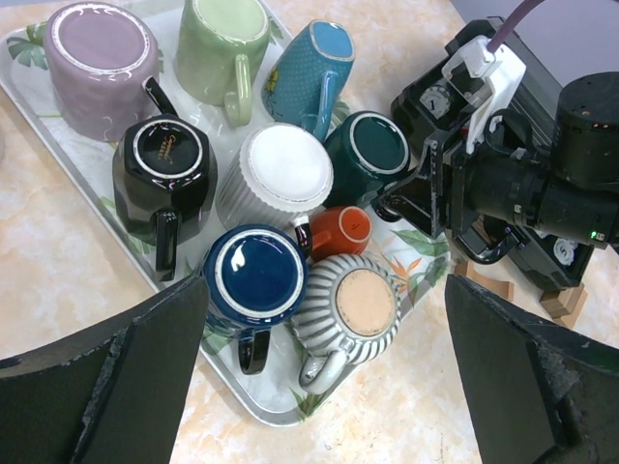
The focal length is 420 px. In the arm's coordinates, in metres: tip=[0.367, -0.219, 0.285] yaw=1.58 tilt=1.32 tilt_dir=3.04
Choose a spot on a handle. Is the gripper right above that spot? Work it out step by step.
Handle: pixel (237, 99)
Where the gripper would land: (212, 364)
Offset right in the image ~ -0.011 m (measured parallel to the ground, though from here the point appears right of the landing spot)
Offset up in the image ~ 0.259 m
Image right, in the arm's axes = (cos(yaw), sin(yaw)) = (cos(1.58), sin(1.58)) = (-0.009, 1.000)
Image up, in the arm's axes = (-sin(yaw), cos(yaw)) = (-1.000, -0.009)
Move = offset right * image right + offset up * image up = -0.011 * (-0.009, 1.000) + 0.259 * (-1.000, -0.009) = (-0.259, -0.013) m
New position = tip + move = (0.367, -0.219) + (-0.259, -0.013) = (0.108, -0.232) m
Length of the move = sqrt((-0.259)**2 + (-0.013)**2) = 0.259 m
Lined up (within 0.02 m)? 0.259 >= 0.02, so no
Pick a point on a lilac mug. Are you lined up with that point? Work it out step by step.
Lilac mug: pixel (100, 41)
Where the gripper would land: (212, 364)
Offset right in the image ~ -0.131 m
Offset up in the image ~ 0.232 m
Image right, in the arm's axes = (cos(yaw), sin(yaw)) = (cos(1.58), sin(1.58)) = (-0.009, 1.000)
Image up, in the arm's axes = (-sin(yaw), cos(yaw)) = (-1.000, -0.009)
Move = offset right * image right + offset up * image up = -0.131 * (-0.009, 1.000) + 0.232 * (-1.000, -0.009) = (-0.231, -0.133) m
New position = tip + move = (0.367, -0.219) + (-0.231, -0.133) = (0.136, -0.352) m
Length of the move = sqrt((-0.231)**2 + (-0.133)**2) = 0.267 m
Lined up (within 0.02 m)? 0.267 >= 0.02, so no
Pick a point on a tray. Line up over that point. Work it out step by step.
Tray: pixel (277, 401)
Where the gripper would land: (212, 364)
Offset right in the image ~ 0.064 m
Offset up in the image ~ -0.028 m
Image right, in the arm's axes = (cos(yaw), sin(yaw)) = (cos(1.58), sin(1.58)) = (-0.009, 1.000)
Image up, in the arm's axes = (-sin(yaw), cos(yaw)) = (-1.000, -0.009)
Move = offset right * image right + offset up * image up = 0.064 * (-0.009, 1.000) + (-0.028) * (-1.000, -0.009) = (0.027, 0.064) m
New position = tip + move = (0.367, -0.219) + (0.027, 0.064) = (0.394, -0.155) m
Length of the move = sqrt(0.027**2 + 0.064**2) = 0.069 m
Already lined up (within 0.02 m)? 0.069 >= 0.02, so no
